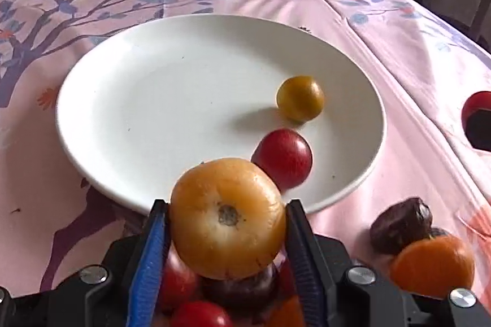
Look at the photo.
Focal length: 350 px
If you convert top-origin pixel y to y-up coordinates using y' = height - y, which has the smaller y', the large yellow-orange tomato at (x=227, y=217) or the small orange fruit at (x=300, y=99)?
Answer: the large yellow-orange tomato
Which would a lidar pulse from the camera bounce back from later: the large yellow-orange tomato at (x=227, y=217) or the red fruit at (x=282, y=158)?
Answer: the red fruit
